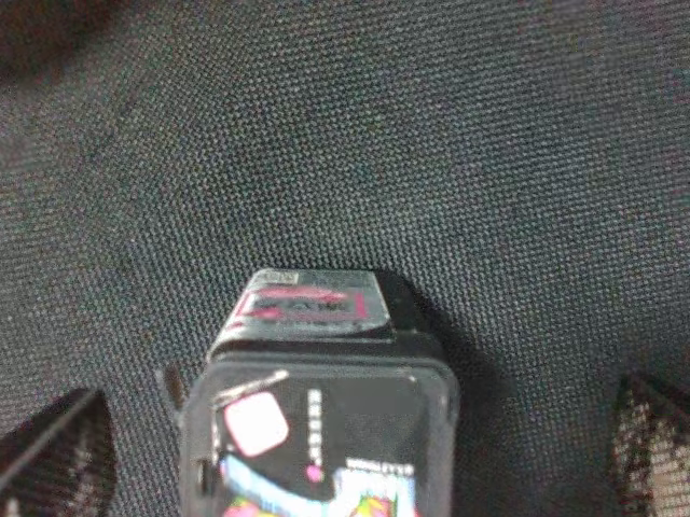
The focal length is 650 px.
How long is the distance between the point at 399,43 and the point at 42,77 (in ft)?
0.304

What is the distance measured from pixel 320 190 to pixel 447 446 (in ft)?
0.294

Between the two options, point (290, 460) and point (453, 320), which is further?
point (453, 320)

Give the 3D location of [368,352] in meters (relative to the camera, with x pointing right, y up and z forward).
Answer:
(0.003, -0.015, 0.106)

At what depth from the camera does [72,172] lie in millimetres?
175

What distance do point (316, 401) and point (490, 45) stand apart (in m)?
0.114

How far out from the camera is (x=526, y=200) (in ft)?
0.593

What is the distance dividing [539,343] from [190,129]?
113 mm

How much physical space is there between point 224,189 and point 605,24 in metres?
0.110

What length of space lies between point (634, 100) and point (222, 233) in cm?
11.7

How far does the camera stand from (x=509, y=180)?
18.0 centimetres

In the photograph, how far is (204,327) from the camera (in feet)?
0.602

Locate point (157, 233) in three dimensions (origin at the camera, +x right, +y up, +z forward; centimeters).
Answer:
(-5.1, 0.7, 17.8)

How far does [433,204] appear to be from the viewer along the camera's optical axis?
0.180 meters

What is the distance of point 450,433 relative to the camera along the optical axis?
0.351 feet

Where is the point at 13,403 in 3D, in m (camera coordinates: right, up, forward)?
(-0.093, -0.040, 0.184)

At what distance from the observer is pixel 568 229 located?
18.2cm

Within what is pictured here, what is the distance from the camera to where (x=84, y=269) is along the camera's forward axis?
17.9 cm

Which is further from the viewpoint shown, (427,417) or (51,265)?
(51,265)

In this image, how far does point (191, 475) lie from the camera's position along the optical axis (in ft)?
0.344

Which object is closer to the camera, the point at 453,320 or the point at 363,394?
the point at 363,394
